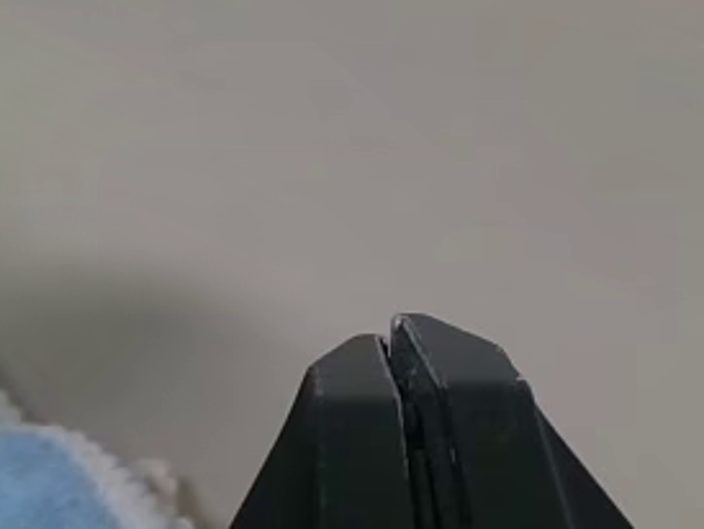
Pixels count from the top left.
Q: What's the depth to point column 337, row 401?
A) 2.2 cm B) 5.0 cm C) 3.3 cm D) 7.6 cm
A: D) 7.6 cm
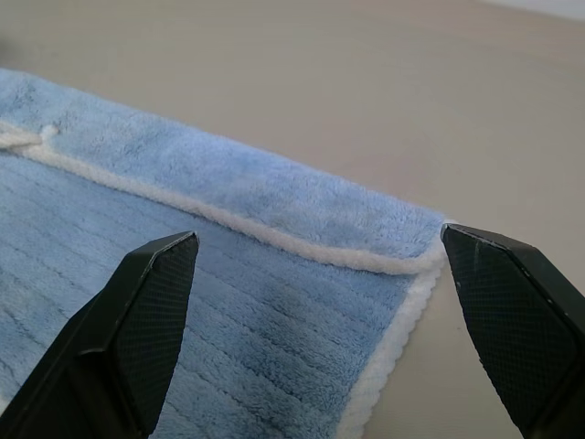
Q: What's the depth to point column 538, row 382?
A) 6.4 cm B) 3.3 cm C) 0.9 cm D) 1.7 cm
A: A) 6.4 cm
